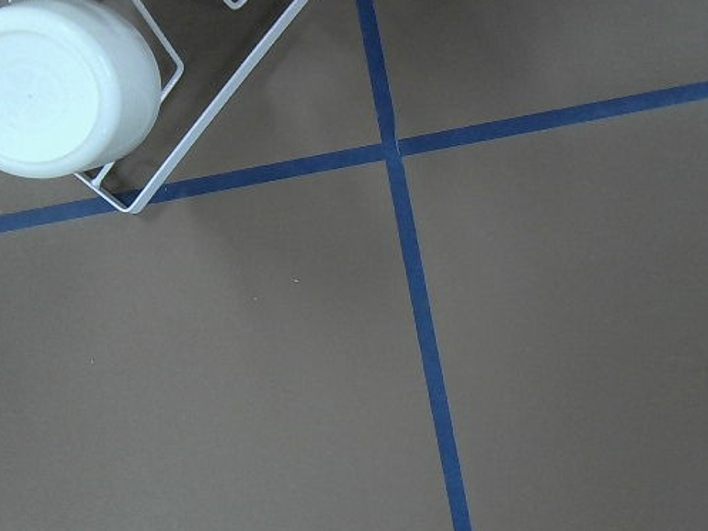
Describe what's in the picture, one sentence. A rounded white cup or bowl sits upside down on a white wire rack at the upper left, over a grey surface marked with crossing blue lines.
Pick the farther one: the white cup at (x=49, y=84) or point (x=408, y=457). Point (x=408, y=457) is the farther one.
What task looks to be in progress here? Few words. Unclear, possibly handling dishes on a rack
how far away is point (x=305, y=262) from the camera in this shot Estimated at 38.0 cm.
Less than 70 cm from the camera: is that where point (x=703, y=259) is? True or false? True.
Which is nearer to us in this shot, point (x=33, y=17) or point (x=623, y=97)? It's point (x=33, y=17).
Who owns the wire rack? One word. Unknown
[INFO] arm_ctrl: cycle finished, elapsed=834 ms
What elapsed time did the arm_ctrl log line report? The log line reported an elapsed time of 834 ms.
